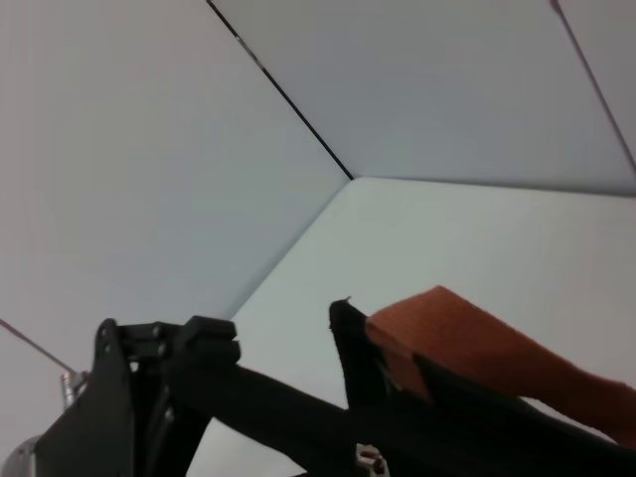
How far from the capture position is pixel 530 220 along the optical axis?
0.527 meters

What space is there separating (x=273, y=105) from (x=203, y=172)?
12.3cm

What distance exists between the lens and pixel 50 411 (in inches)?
26.34

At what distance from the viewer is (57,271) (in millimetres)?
647

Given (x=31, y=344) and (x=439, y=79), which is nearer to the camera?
(x=439, y=79)

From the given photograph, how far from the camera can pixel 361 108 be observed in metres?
0.649

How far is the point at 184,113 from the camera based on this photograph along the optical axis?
0.690m

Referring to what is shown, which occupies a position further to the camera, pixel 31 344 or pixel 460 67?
pixel 31 344

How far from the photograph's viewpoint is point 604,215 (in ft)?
1.564

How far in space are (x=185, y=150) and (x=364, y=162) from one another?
218mm

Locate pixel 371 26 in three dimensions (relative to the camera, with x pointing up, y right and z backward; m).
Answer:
(0.183, 0.040, -0.518)

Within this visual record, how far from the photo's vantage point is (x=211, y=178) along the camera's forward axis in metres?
0.720

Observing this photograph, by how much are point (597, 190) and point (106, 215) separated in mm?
492

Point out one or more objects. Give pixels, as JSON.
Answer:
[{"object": "orange strap", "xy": [468, 349]}]

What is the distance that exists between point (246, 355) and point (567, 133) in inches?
15.78

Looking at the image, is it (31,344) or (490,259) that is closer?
(490,259)

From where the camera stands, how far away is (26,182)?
61.7 centimetres

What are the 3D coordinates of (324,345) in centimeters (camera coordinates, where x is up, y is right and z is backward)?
(-10.4, 0.0, -59.0)
